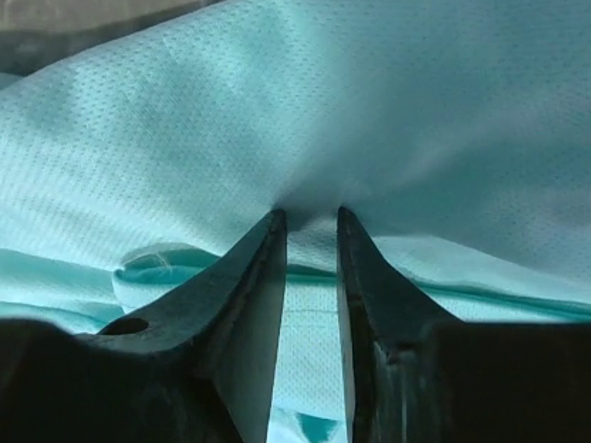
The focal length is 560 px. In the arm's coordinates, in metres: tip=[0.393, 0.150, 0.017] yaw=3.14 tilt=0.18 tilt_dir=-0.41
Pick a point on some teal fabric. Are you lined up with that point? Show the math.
Teal fabric: pixel (547, 144)
Where the gripper would land: (309, 223)
Gap right in the picture: about 0.052 m
Gap up in the picture: about 0.037 m
Picture right, in the arm's axes = (cos(yaw), sin(yaw)) = (cos(3.14), sin(3.14)) = (-1.000, 0.002)
Picture up, in the arm's axes = (-sin(yaw), cos(yaw)) = (-0.002, -1.000)
Move = gap right * picture right + gap up * picture up = 0.052 * (-1.000, 0.002) + 0.037 * (-0.002, -1.000) = (-0.052, -0.037) m
Goal = tip + move = (0.393, 0.150) + (-0.052, -0.037) = (0.341, 0.113) m
Length of the move = sqrt((-0.052)^2 + (-0.037)^2) = 0.064 m
Lined up (within 0.02 m)? 0.064 >= 0.02, so no
